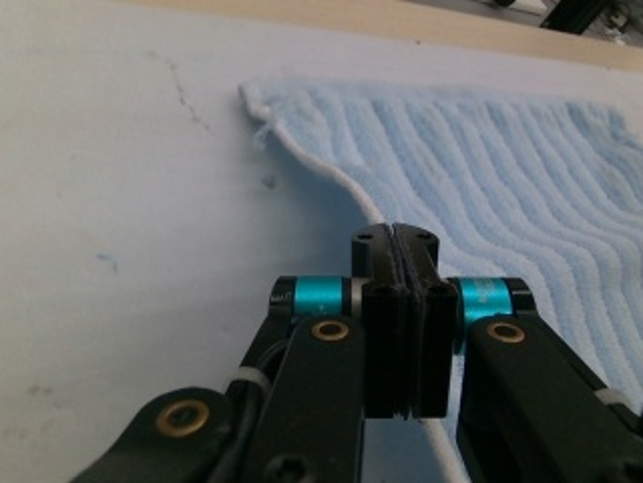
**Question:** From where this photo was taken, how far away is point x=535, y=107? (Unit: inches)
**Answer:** 10.0 inches

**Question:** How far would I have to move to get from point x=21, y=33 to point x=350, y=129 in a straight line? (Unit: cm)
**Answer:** 12.2 centimeters

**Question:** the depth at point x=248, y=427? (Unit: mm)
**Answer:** 58 millimeters

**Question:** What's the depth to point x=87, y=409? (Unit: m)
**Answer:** 0.101 meters

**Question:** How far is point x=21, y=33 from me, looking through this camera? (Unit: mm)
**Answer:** 152 millimeters

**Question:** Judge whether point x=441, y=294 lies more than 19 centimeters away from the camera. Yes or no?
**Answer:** No

